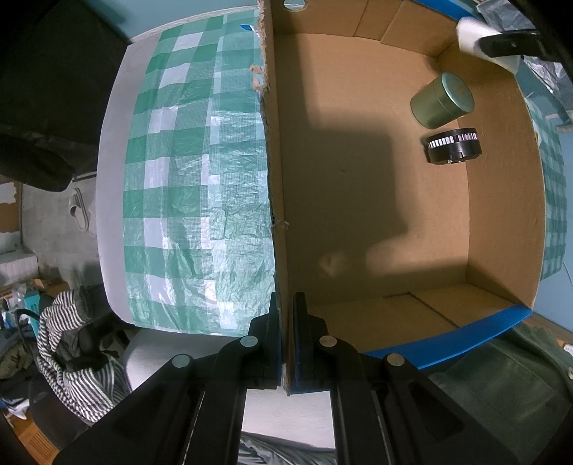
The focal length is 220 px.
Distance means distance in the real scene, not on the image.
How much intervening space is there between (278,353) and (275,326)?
0.049 feet

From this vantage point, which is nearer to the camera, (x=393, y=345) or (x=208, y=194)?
(x=393, y=345)

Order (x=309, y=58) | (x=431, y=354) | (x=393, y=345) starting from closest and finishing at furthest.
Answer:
1. (x=431, y=354)
2. (x=393, y=345)
3. (x=309, y=58)

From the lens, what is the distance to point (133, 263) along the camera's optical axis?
0.198 meters

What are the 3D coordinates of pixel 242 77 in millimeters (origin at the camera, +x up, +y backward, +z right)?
(166, -176, -43)

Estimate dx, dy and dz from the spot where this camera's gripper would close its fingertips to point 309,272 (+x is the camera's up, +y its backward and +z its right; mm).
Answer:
(7, -66, 23)

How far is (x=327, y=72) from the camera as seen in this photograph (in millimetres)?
172

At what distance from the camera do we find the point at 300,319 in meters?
0.095

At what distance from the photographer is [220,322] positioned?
205 millimetres

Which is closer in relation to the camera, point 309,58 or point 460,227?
point 309,58

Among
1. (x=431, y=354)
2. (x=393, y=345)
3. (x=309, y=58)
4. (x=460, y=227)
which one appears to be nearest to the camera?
(x=431, y=354)

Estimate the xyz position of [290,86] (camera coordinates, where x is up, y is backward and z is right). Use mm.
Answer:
(150, -175, 6)

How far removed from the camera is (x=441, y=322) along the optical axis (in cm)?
13.1

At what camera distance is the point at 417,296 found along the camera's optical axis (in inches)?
7.28

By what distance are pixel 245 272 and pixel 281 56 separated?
0.226 m

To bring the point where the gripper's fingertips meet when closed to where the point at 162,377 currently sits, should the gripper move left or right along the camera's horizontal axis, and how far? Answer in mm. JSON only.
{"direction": "left", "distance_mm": 41}

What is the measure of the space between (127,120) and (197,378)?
0.877 ft

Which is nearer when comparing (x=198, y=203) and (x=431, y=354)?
(x=431, y=354)

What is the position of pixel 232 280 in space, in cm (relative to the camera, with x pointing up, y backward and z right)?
(-3.7, -20.0, -4.9)

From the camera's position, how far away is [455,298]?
16.5cm

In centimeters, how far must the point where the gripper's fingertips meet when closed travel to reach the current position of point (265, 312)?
8.3

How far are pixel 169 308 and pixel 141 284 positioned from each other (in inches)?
1.67

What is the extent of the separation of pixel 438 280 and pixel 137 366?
0.797 metres

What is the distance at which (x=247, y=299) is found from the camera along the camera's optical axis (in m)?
0.202

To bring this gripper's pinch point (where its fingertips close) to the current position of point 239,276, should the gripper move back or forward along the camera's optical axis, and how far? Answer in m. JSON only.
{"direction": "forward", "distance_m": 0.069}

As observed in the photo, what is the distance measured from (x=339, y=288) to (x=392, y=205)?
0.094 meters

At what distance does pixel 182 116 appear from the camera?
18.0 cm
